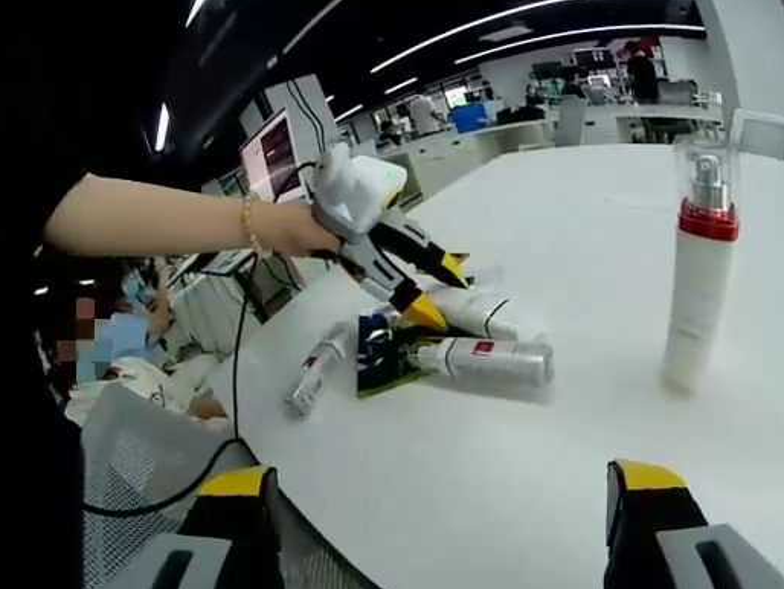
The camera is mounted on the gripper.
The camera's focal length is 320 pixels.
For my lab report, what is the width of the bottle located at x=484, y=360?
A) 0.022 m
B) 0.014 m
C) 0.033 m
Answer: C
